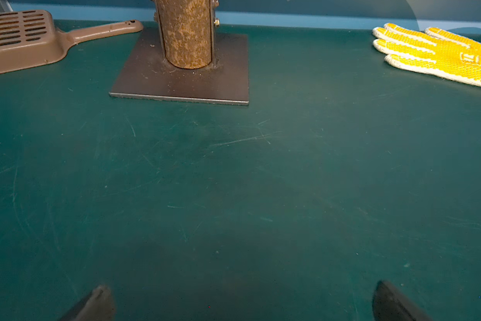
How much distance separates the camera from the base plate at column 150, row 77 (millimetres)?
277 mm
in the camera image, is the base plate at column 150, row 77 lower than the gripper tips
no
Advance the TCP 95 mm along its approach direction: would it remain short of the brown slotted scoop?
yes
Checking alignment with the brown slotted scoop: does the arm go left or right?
left
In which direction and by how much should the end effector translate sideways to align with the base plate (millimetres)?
99 mm left
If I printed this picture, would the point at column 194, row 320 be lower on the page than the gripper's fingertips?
yes
